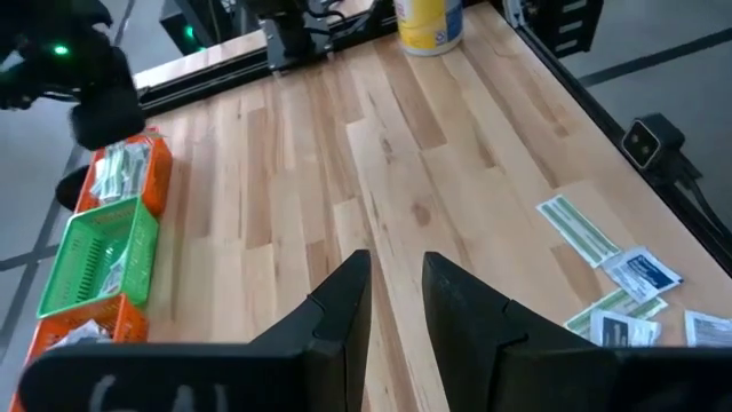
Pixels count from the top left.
> Camera distance of the spot at pixel (x=480, y=253)? Answer in centimetres. Reply in plain English.
The depth is 41.3cm.
> How far into the scene is the spot at pixel (x=478, y=96), counting from the camera? Answer in centimetres. Reply in plain English.
I'd say 54.7cm.
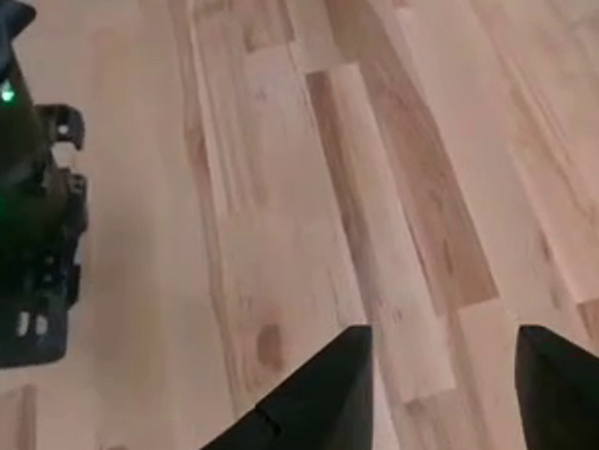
> Camera distance of the spot at pixel (x=348, y=445)? Answer in centimetres. Reply in plain English.
The depth is 7.7cm.
> How far into the scene is the spot at pixel (x=205, y=323), counting from the camera? Answer in centimetres. Reply in plain English.
I'd say 43.7cm.
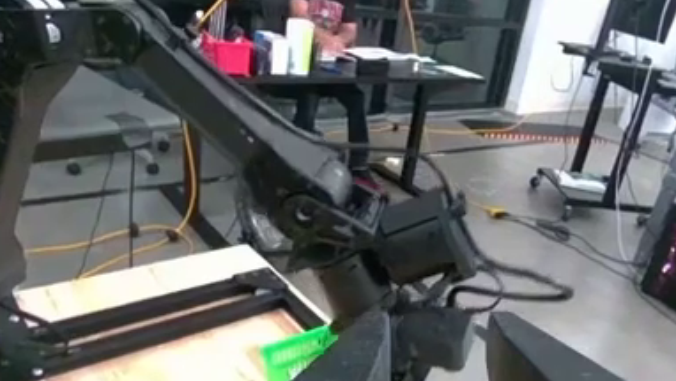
> Camera distance of the spot at pixel (x=211, y=101)? Answer in centimetres. Reply in plain English.
The depth is 44.5cm.
> How far into the scene is the spot at pixel (x=459, y=41), counting from the camera? Answer in centimetres. Reply in plain English.
I'd say 519.0cm.
